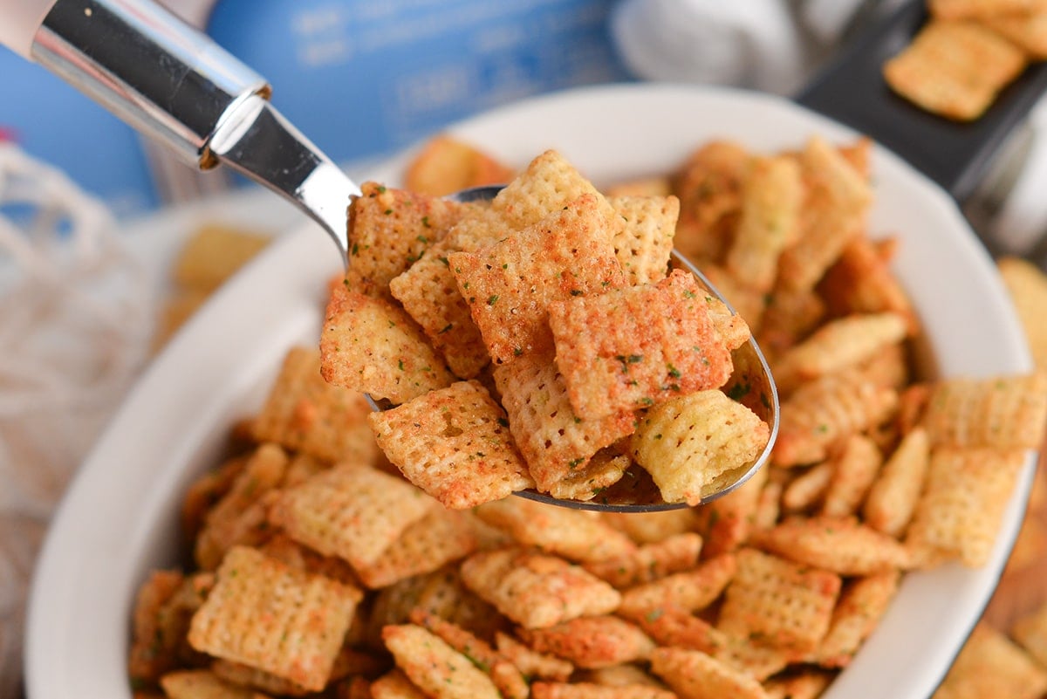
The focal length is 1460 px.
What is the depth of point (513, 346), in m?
0.178
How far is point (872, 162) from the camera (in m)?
0.255
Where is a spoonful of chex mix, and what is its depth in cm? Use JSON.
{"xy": [546, 348], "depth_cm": 18.2}
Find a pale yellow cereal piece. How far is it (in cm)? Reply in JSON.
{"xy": [350, 513], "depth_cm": 21.1}
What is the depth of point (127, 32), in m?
0.188
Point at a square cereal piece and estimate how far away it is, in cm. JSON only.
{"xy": [639, 346], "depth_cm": 17.1}
